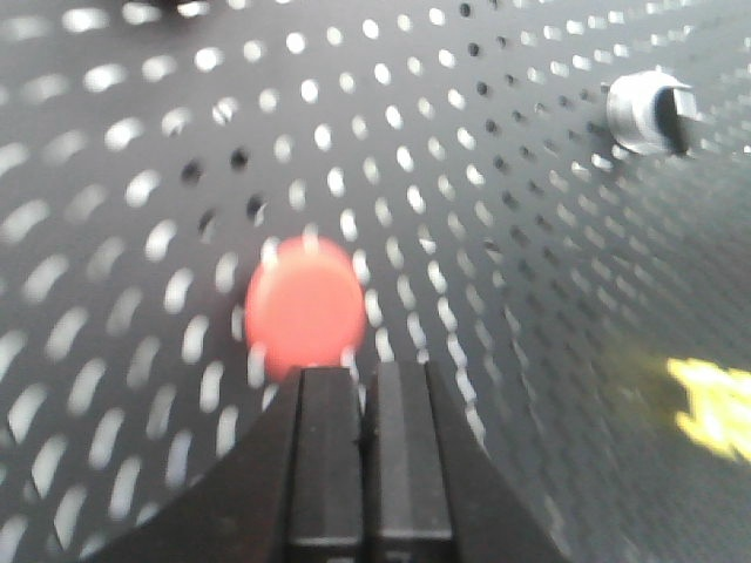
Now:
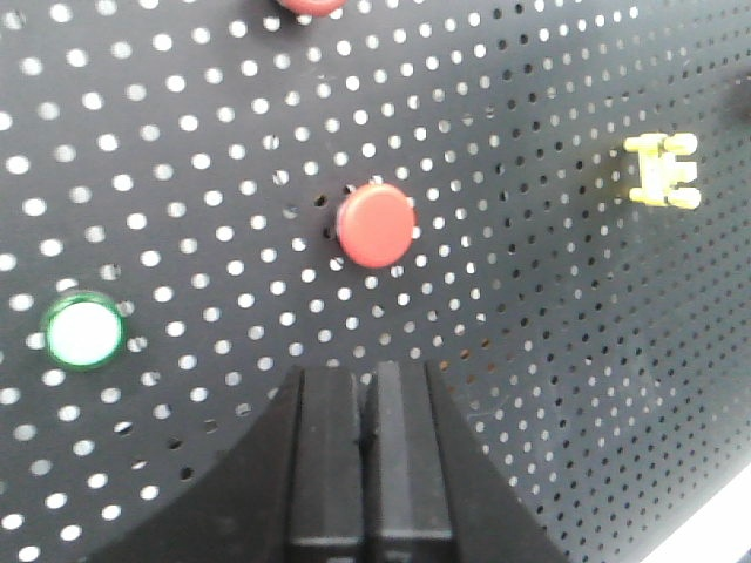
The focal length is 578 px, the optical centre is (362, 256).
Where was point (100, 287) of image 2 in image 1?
out of view
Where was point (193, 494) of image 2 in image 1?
on the gripper
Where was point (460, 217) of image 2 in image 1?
hidden
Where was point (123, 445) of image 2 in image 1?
out of view
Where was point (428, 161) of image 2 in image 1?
hidden
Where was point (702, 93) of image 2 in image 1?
[743, 295]
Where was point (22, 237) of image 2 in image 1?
out of view
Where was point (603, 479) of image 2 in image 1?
out of view
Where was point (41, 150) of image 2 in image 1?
out of view
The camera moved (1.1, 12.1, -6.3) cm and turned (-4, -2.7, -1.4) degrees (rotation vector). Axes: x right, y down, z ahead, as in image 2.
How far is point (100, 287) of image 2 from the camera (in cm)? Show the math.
In image 1: out of view, so can't triangulate
Estimated depth: about 23.3 cm
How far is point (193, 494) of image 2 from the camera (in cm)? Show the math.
In image 1: it moves with the camera, so can't triangulate
Estimated depth: about 7.1 cm
